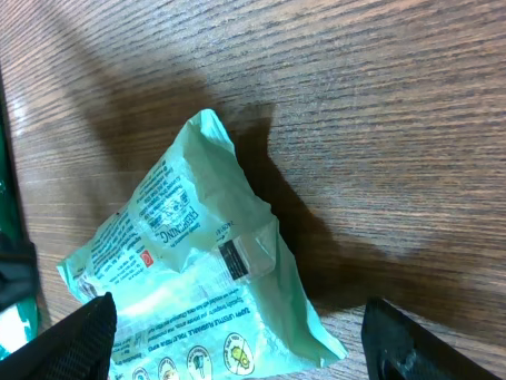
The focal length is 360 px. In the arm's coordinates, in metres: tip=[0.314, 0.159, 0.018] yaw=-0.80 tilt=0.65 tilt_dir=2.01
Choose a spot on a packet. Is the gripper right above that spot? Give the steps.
Packet: pixel (187, 254)
Going straight down, the gripper lands at: (251, 303)
Gap right in the image ≈ -0.024 m
Gap up in the image ≈ 0.008 m
Image right, in the arm's axes = (cos(yaw), sin(yaw)) = (cos(-0.80), sin(-0.80)) = (0.697, -0.717)
Image up, in the arm's axes = (-sin(yaw), cos(yaw)) = (0.717, 0.697)
Move = gap right × image right + gap up × image up = -0.024 × (0.697, -0.717) + 0.008 × (0.717, 0.697) = (-0.011, 0.023) m
New position = tip + move = (0.314, 0.159) + (-0.011, 0.023) = (0.303, 0.182) m
Distance to move = √((-0.011)² + 0.023²) = 0.025 m
Lined up (within 0.02 m)? 0.025 ≥ 0.02, so no
